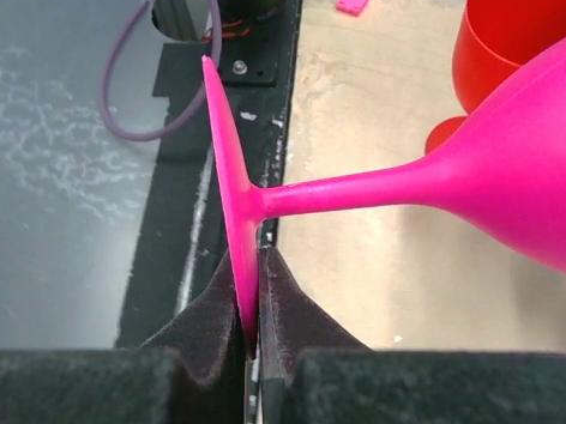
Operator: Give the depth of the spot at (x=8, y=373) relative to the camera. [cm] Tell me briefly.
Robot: The depth is 3.3 centimetres.
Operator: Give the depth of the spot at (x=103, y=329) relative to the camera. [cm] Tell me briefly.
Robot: The depth is 39.6 centimetres.
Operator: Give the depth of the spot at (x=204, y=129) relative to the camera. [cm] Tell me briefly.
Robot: The depth is 46.8 centimetres.
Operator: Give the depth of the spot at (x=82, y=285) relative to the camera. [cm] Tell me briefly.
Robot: The depth is 41.2 centimetres.
